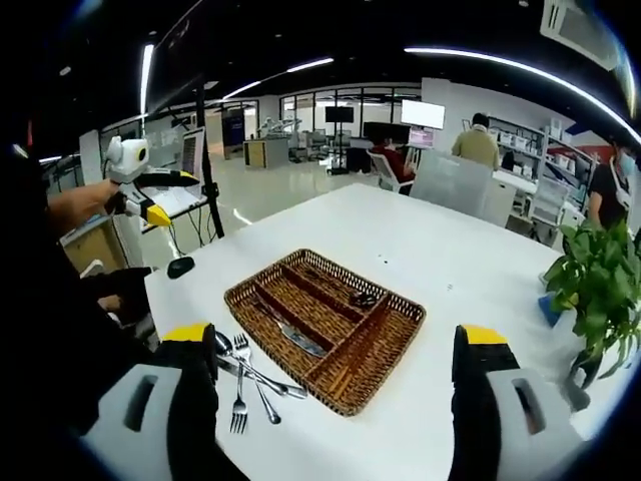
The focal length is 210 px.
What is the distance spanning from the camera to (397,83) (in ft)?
15.853

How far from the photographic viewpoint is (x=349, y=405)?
25.4 cm

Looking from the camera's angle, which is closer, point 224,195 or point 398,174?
point 398,174

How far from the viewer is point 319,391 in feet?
0.795

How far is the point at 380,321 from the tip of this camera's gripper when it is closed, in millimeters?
316

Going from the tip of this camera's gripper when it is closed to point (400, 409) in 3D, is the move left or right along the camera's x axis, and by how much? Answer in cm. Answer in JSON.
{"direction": "right", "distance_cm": 9.8}

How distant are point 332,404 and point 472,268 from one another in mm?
564

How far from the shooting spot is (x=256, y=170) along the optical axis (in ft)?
17.278

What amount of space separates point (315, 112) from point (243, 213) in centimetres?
471.9

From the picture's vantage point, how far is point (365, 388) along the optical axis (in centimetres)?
28.1

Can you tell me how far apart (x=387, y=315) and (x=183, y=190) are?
34.57 inches

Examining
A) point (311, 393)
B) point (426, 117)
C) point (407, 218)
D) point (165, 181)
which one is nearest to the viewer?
point (311, 393)

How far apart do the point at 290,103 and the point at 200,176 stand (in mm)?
6878

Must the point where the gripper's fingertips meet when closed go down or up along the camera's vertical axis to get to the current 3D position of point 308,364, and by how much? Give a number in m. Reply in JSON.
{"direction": "down", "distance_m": 0.176}

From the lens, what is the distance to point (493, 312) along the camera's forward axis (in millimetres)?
398

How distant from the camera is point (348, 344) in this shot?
0.342 metres

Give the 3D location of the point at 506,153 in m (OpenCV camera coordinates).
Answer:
(4.019, -1.853, 3.406)

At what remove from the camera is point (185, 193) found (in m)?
0.681

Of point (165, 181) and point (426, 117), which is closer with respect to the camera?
point (165, 181)

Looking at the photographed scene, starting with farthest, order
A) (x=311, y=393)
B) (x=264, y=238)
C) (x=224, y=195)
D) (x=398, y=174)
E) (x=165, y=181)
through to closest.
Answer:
(x=224, y=195) → (x=398, y=174) → (x=264, y=238) → (x=165, y=181) → (x=311, y=393)

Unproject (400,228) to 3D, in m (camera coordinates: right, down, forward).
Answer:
(0.255, -0.018, 0.772)

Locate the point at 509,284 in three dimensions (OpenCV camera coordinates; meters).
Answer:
(0.548, 0.156, 0.473)

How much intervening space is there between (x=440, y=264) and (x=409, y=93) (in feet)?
20.347

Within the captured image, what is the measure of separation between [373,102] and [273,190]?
13.836ft

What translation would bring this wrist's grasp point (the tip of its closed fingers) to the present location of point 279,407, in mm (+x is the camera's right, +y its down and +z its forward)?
(-97, 226, 122)

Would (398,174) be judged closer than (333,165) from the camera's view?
Yes

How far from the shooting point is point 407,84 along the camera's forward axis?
4.709 m
